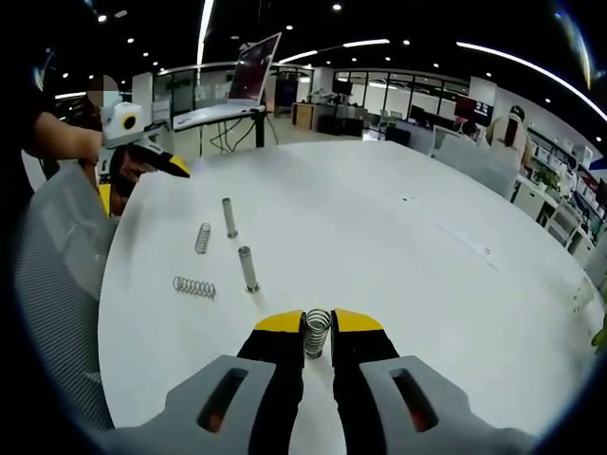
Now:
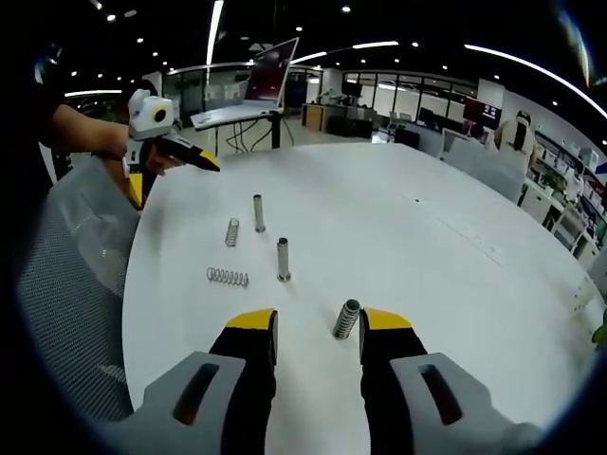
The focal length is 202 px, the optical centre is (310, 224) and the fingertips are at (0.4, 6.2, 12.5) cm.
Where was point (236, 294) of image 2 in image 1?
[204, 306]
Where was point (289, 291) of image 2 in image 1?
[257, 303]
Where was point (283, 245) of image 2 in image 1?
[245, 254]
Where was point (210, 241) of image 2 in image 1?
[179, 248]
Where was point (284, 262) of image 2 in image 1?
[249, 272]
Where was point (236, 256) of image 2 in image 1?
[205, 264]
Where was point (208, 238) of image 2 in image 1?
[178, 245]
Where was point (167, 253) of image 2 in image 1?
[138, 261]
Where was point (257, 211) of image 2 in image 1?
[228, 216]
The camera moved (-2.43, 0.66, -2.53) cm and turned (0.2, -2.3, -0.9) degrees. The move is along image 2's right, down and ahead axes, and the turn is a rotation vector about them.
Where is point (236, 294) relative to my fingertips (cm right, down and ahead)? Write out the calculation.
Match in image 1: (204, 306)
Lens distortion: too large to triangulate
Depth by eye ≈ 20.9 cm
Right of the camera ≈ -8.4 cm
Down from the camera ≈ 7.9 cm
From the fingertips = (right, down, depth) - fingertips = (-8.4, 7.9, 20.9) - (0.4, 6.2, 12.5) = (-8.8, 1.7, 8.4) cm
Between the fingers? no
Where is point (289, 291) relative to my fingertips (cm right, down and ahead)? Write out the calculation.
Match in image 1: (257, 303)
Lens distortion: too large to triangulate
Depth by eye ≈ 22.1 cm
Right of the camera ≈ -2.4 cm
Down from the camera ≈ 7.6 cm
From the fingertips = (right, down, depth) - fingertips = (-2.4, 7.6, 22.1) - (0.4, 6.2, 12.5) = (-2.8, 1.4, 9.6) cm
Between the fingers? no
